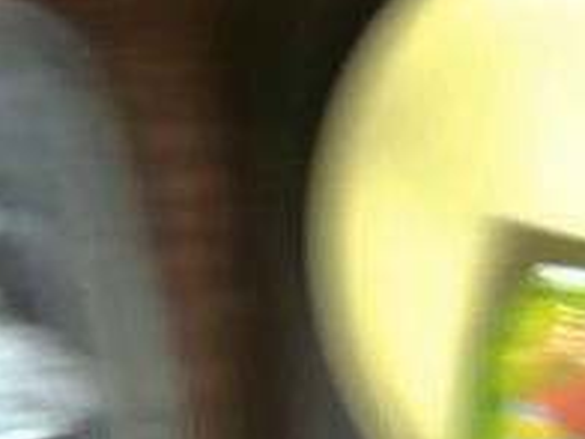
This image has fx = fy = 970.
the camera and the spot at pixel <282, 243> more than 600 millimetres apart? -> no
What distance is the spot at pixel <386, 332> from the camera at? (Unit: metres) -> I'd estimate 0.242 metres.
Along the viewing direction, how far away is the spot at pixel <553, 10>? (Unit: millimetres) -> Close to 256 millimetres.
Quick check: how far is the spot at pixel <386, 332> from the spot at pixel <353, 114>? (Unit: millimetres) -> Estimated: 54 millimetres.
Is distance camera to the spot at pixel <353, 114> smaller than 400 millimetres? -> yes
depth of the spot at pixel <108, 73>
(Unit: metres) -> About 0.255 metres from the camera.
